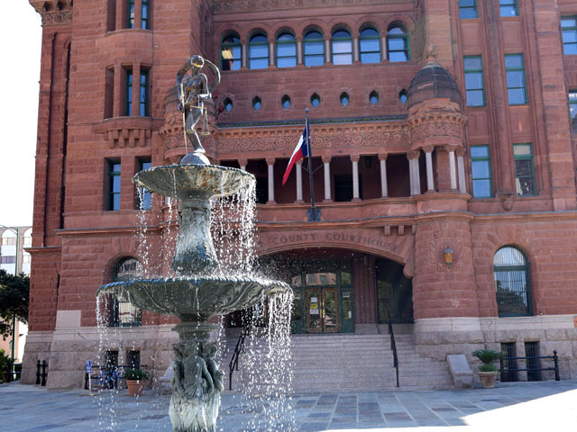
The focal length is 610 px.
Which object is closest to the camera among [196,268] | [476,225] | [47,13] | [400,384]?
[196,268]

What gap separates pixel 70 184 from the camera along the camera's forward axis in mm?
27384

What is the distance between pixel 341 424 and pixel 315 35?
22490mm

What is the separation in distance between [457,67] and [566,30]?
728 cm

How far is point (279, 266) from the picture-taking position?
29.1 metres

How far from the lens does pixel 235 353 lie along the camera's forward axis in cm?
2244

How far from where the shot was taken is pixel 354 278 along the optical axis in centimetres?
2897

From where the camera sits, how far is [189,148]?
25.6 meters

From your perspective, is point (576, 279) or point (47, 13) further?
point (47, 13)

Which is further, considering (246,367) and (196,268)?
(246,367)

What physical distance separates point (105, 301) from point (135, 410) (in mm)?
8964

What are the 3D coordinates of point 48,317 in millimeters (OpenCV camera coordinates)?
(-12056, 5090, 30749)

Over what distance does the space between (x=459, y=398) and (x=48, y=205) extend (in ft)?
76.9

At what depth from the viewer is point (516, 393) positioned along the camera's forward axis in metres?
19.2

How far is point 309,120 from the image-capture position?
28383 mm

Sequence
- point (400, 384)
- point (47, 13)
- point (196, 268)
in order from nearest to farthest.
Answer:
point (196, 268) < point (400, 384) < point (47, 13)

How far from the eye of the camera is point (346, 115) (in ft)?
97.7

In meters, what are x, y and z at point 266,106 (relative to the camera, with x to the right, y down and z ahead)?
(-1.10, -5.44, 30.31)

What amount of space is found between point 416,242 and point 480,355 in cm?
524

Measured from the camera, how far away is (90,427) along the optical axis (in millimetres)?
14879

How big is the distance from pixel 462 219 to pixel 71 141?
17.6 meters

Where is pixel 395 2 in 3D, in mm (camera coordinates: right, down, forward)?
(5359, -10739, 30579)

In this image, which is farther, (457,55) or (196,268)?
(457,55)
